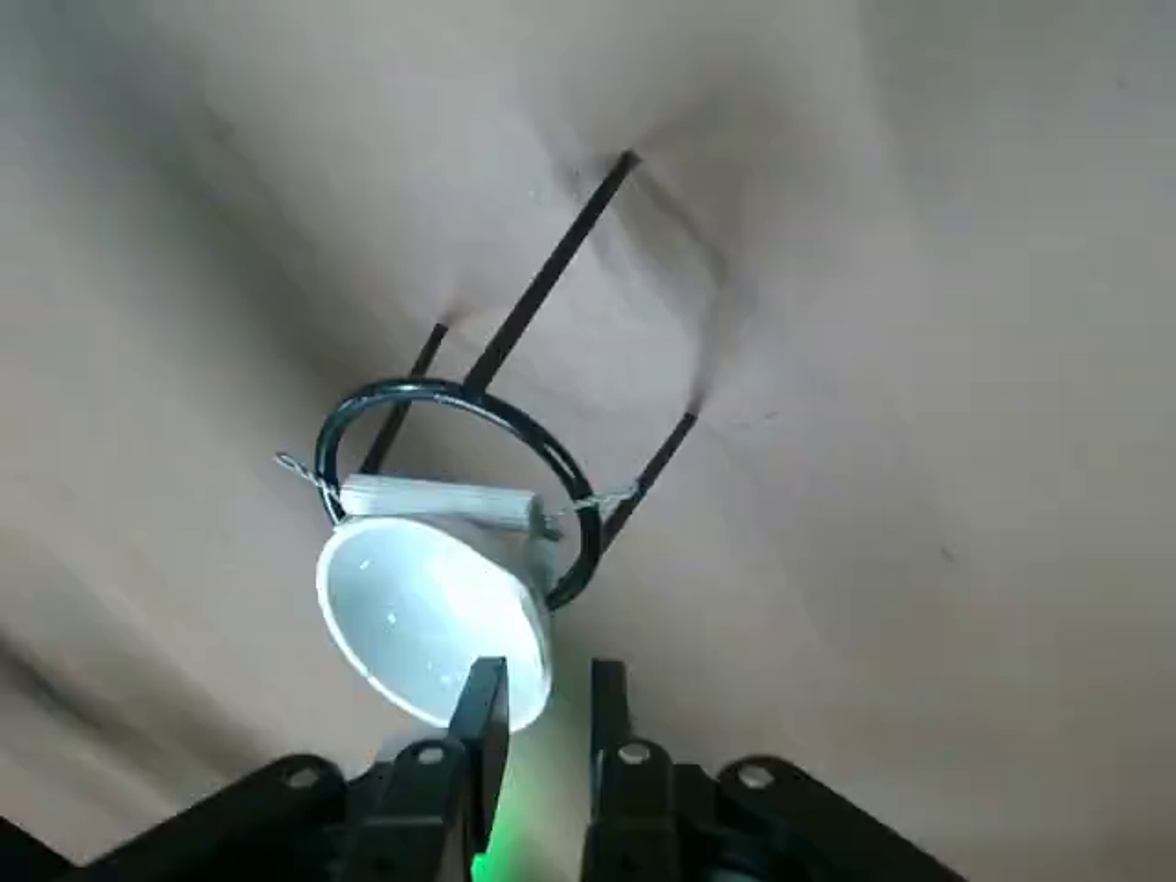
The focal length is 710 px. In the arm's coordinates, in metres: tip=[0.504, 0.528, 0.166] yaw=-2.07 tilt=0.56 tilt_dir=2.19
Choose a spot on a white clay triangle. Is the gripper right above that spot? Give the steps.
White clay triangle: at (443, 498)
Spot straight below the gripper: (598, 567)
Offset right in the image ≈ -0.036 m
Offset up in the image ≈ 0.025 m
Image right, in the arm's axes = (cos(yaw), sin(yaw)) = (cos(-2.07), sin(-2.07)) = (-0.479, -0.878)
Image up, in the arm's axes = (-sin(yaw), cos(yaw)) = (0.878, -0.479)
Move = offset right × image right + offset up × image up = -0.036 × (-0.479, -0.878) + 0.025 × (0.878, -0.479) = (0.039, 0.020) m
Goal = tip + move = (0.504, 0.528) + (0.039, 0.020) = (0.543, 0.548) m
Length of the move = √(0.039² + 0.020²) = 0.044 m
Lined up (within 0.02 m)? 0.044 ≥ 0.02, so no
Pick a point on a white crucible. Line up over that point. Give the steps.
White crucible: at (430, 631)
Spot straight below the gripper: (598, 567)
Offset right in the image ≈ -0.039 m
Offset up in the image ≈ -0.011 m
Image right, in the arm's axes = (cos(yaw), sin(yaw)) = (cos(-2.07), sin(-2.07)) = (-0.479, -0.878)
Image up, in the arm's axes = (-sin(yaw), cos(yaw)) = (0.878, -0.479)
Move = offset right × image right + offset up × image up = -0.039 × (-0.479, -0.878) + (-0.011) × (0.878, -0.479) = (0.009, 0.040) m
Goal = tip + move = (0.504, 0.528) + (0.009, 0.040) = (0.513, 0.568) m
Length of the move = √(0.009² + 0.040²) = 0.041 m
Already lined up (within 0.02 m)? 0.041 ≥ 0.02, so no
